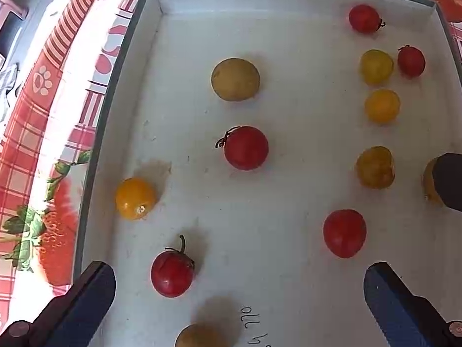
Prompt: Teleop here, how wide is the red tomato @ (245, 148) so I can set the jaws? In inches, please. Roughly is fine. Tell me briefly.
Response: I'd put it at 1 in.

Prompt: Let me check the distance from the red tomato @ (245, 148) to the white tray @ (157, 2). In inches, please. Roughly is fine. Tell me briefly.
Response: Straight line: 5 in.

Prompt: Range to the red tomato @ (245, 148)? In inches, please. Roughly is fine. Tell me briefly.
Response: I'd say 6 in.

